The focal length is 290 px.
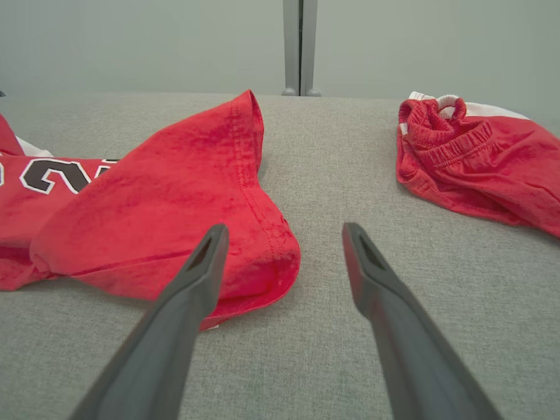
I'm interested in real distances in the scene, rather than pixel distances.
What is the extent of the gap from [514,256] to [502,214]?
1.46 inches

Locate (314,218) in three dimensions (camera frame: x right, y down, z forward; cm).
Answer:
(2.9, 0.7, 24.1)

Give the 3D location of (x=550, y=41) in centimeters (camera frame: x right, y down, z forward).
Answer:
(59.1, -36.9, 60.5)

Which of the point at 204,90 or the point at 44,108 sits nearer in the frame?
the point at 44,108

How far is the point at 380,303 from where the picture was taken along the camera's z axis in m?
0.079

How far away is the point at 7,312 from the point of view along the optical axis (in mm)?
197

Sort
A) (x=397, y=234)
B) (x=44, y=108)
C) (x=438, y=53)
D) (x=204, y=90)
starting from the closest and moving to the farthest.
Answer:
(x=397, y=234)
(x=44, y=108)
(x=438, y=53)
(x=204, y=90)

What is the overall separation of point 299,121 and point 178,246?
9.47 inches

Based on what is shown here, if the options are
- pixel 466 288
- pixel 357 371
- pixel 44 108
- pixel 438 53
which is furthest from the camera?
pixel 438 53

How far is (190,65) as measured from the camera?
2.505 feet

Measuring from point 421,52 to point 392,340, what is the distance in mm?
777

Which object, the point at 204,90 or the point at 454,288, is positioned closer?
the point at 454,288

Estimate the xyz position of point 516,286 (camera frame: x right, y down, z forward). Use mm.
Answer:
(163, 53, 198)

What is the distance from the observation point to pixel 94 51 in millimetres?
770

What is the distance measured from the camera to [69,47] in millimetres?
772

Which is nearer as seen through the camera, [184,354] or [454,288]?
[184,354]

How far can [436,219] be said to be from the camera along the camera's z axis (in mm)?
239

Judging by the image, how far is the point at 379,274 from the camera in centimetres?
8.5

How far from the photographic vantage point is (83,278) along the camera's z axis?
0.172 metres

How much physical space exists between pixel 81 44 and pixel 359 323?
984 mm

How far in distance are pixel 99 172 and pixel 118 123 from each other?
0.150 meters

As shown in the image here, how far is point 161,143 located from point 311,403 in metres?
0.202

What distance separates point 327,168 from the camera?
287 millimetres
